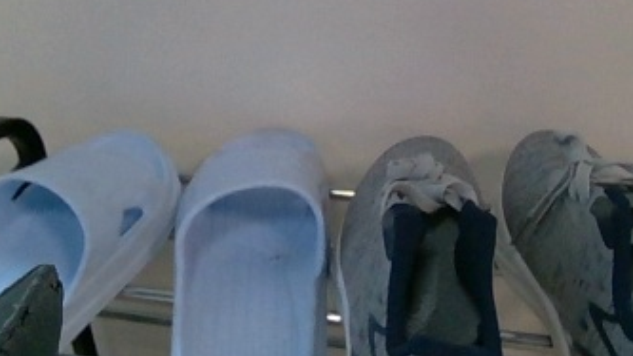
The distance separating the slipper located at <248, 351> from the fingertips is 290 millimeters.
